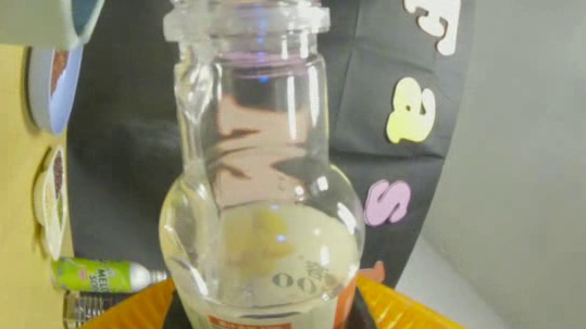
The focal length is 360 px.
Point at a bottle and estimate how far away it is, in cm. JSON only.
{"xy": [261, 233], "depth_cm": 8.6}
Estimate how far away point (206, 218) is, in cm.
8.9
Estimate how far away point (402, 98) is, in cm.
118.8
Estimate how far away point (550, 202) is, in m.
1.053
